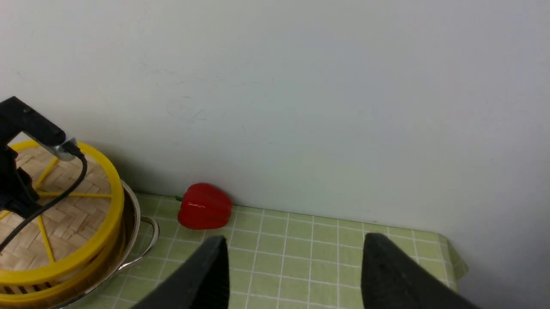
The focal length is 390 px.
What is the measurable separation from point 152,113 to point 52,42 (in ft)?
0.532

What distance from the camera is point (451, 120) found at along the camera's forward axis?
0.558 metres

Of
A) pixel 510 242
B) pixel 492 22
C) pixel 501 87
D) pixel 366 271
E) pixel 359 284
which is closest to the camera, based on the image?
pixel 366 271

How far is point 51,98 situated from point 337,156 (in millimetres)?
458

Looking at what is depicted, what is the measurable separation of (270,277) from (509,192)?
418 mm

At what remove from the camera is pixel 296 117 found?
58.5cm

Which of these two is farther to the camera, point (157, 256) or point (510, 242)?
point (510, 242)

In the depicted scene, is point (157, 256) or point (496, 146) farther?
point (157, 256)

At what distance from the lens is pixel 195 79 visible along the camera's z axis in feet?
1.830

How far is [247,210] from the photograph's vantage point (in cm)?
73.7

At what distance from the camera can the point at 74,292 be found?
53.4 cm

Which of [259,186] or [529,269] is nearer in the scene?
[259,186]

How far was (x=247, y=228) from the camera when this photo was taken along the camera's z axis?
2.318 feet

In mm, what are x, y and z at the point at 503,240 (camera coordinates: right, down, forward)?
(415, 150, 738)

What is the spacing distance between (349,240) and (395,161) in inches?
6.88

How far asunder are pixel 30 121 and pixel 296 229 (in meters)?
0.445

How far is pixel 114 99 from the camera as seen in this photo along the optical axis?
0.598m

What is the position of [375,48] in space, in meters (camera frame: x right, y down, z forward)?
(0.116, -0.143, 0.494)

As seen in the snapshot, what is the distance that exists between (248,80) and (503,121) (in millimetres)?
362

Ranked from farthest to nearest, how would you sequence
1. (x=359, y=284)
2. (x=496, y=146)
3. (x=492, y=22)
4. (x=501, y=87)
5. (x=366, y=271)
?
(x=359, y=284) → (x=496, y=146) → (x=501, y=87) → (x=492, y=22) → (x=366, y=271)

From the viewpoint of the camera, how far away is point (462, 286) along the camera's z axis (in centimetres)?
86.5

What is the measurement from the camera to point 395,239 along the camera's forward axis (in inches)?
28.31

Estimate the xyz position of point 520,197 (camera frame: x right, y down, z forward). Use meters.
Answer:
(0.396, 0.060, 0.652)
